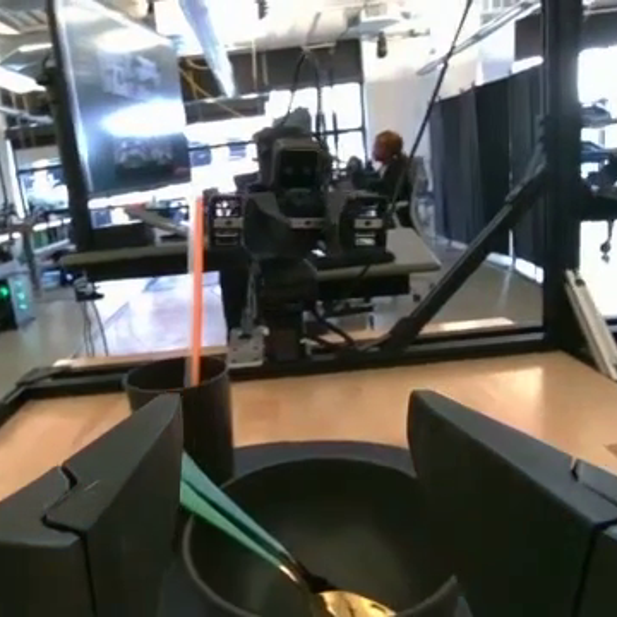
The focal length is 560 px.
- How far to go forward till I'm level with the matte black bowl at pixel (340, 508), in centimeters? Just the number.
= 19.8
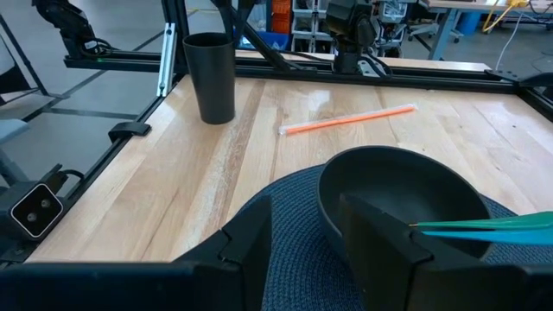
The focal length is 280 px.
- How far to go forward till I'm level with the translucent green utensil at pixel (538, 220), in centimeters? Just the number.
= 7.6
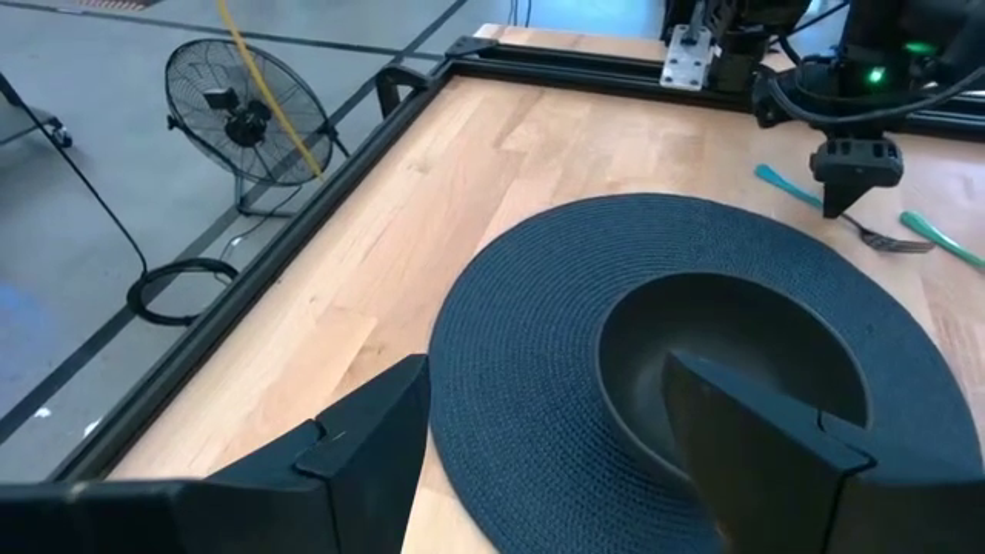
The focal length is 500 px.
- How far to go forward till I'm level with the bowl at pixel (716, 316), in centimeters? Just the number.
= 21.2
